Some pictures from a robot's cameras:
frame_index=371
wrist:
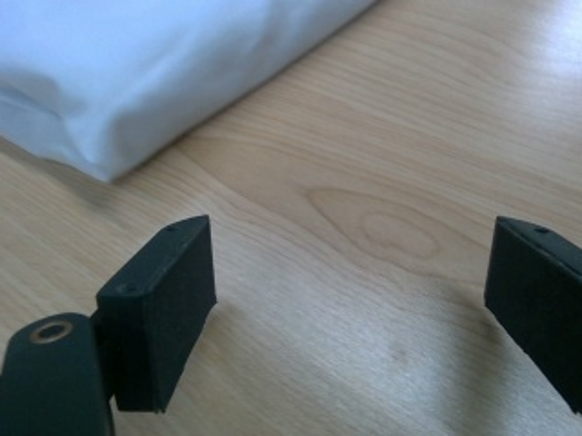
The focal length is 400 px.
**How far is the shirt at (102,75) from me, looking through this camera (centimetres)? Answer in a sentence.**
The depth is 11.7 centimetres.

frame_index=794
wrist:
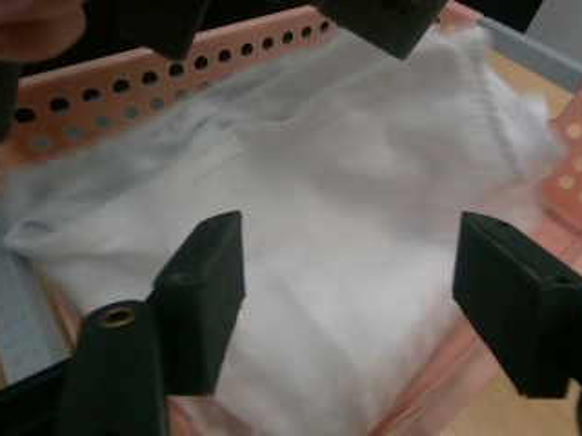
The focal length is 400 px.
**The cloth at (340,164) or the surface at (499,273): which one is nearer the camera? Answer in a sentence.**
Pretty sure it's the surface at (499,273).

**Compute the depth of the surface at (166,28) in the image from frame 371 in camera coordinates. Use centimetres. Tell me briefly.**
Maybe 12.9 centimetres.

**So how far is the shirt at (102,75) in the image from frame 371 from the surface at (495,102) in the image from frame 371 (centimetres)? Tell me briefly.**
Estimated: 14.3 centimetres.

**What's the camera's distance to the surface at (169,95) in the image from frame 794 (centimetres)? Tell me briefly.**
Roughly 23.5 centimetres.

